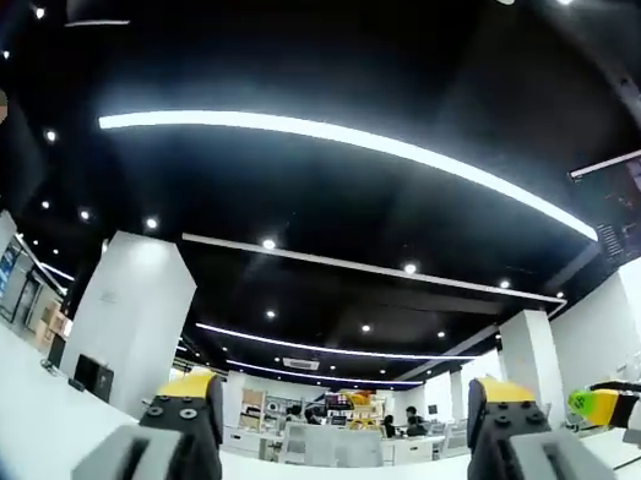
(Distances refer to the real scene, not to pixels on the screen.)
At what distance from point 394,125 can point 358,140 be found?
0.639 m

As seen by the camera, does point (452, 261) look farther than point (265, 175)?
Yes

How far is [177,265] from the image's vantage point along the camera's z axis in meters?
2.909

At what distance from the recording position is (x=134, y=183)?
9.058 feet

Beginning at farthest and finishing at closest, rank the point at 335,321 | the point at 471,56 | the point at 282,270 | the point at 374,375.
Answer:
the point at 374,375
the point at 335,321
the point at 282,270
the point at 471,56

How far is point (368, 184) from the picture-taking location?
2.600 m

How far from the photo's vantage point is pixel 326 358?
204.67 inches

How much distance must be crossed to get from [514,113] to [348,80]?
1496 millimetres

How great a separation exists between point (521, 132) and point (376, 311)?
347.6 cm

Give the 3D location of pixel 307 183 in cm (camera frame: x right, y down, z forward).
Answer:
(-14.6, -60.3, 270.1)

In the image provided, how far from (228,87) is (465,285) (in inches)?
141.86

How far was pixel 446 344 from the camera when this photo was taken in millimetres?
5027

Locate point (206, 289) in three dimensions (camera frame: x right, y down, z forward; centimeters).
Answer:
(-209.8, 87.4, 435.9)

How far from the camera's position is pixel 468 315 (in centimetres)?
404.8

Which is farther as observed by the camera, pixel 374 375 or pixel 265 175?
pixel 374 375

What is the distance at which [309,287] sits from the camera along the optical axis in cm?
388.3

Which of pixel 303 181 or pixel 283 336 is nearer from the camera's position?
pixel 303 181

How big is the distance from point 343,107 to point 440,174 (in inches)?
45.64

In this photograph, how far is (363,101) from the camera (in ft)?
6.352

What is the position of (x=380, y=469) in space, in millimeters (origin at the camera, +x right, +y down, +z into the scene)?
(212, 884, 685)

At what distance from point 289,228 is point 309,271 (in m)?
0.735

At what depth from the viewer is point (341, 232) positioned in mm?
3161

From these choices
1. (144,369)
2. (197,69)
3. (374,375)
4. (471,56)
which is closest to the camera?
(471,56)
